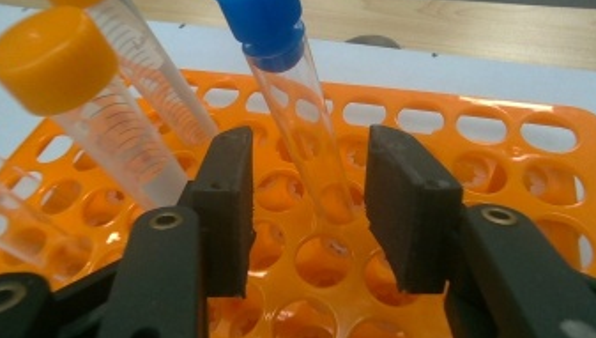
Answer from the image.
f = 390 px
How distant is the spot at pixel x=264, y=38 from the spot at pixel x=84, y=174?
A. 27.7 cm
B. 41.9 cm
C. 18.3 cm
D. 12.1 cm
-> D
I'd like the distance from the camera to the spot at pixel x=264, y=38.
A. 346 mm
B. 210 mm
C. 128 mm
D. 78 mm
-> D
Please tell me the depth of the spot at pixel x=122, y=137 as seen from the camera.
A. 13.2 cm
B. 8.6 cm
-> B
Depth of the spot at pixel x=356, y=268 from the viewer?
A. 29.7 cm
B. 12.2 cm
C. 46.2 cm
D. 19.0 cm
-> B
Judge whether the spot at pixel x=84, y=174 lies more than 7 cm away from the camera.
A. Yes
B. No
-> A
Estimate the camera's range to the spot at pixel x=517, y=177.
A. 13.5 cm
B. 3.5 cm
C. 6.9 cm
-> A
